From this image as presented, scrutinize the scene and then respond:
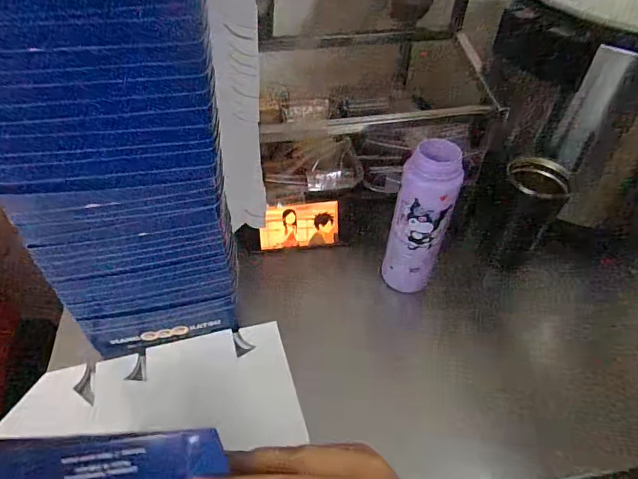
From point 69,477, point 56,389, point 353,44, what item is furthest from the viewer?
point 353,44

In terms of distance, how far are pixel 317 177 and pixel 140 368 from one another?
1.135 ft

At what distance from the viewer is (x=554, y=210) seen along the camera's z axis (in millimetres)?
628

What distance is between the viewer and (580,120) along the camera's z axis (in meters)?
0.64

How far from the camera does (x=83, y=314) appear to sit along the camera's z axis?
0.48 metres

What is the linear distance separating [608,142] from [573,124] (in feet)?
0.17

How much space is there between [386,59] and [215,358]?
20.81 inches

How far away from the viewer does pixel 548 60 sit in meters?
0.60

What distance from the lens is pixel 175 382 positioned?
51.7cm

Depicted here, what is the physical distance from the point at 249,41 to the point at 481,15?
22.42 inches

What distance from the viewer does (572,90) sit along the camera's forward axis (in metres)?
0.62

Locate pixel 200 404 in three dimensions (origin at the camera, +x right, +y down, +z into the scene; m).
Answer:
(-0.140, 0.194, 0.509)

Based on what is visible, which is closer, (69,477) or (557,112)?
(69,477)

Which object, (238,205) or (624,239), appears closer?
(238,205)

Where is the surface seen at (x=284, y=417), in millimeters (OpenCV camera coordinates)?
(-41, 205, 501)

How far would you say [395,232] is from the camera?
1.863ft

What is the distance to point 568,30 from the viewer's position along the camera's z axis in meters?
0.57

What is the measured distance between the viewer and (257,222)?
23.60 inches

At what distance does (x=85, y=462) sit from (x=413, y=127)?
0.62 m

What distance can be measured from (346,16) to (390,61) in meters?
0.10

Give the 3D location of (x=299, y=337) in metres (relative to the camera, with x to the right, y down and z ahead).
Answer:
(-0.033, 0.166, 0.738)

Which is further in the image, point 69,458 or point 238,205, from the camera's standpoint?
point 238,205

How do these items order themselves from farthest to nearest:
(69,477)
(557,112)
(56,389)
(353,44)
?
(353,44) → (557,112) → (56,389) → (69,477)
